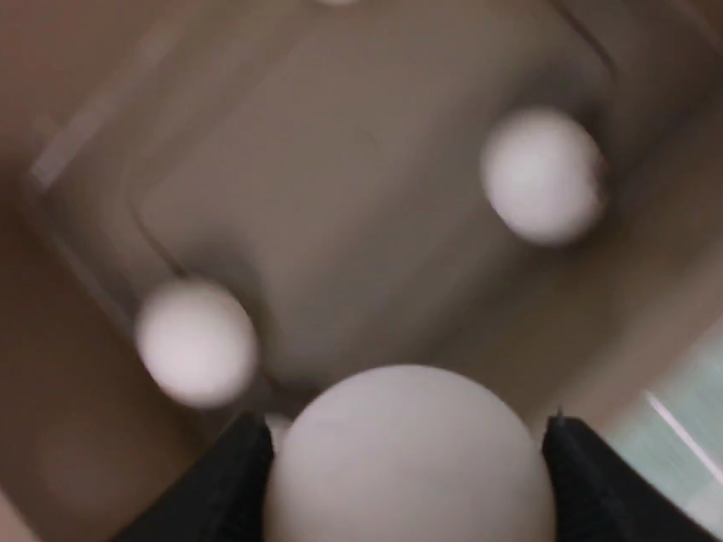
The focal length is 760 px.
Camera distance of the point at 3,346? Roughly is fine. Tell me briefly. -> 0.24 m, roughly.
Work out whether the point at 200,416 or the point at 248,535 is the more distant one. Tell me briefly. -> The point at 200,416 is deeper.
I want to know how far the point at 245,466 is from the camera. Roughly is fine. Tell me briefly. -> Somewhere near 0.10 m.
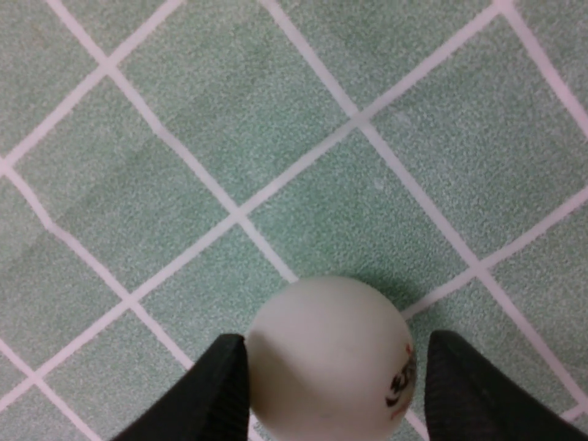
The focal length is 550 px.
Camera distance of the point at 554,157? Roughly is fine. Tell me briefly. -> 0.13 m, roughly.
I want to know how far the point at 503,244 is from the camera. Roughly is fine. Tell me briefly. -> Somewhere near 0.14 m.
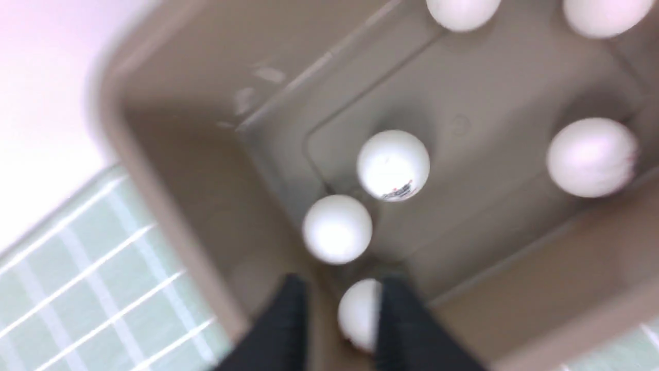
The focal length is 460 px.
Camera distance of the point at 477,43? Roughly is fine. Tell me briefly. -> 0.25 m, roughly.
I want to know how far the point at 215,342 is from the camera. Roughly is fine. Tell me briefly. -> Somewhere near 0.30 m.
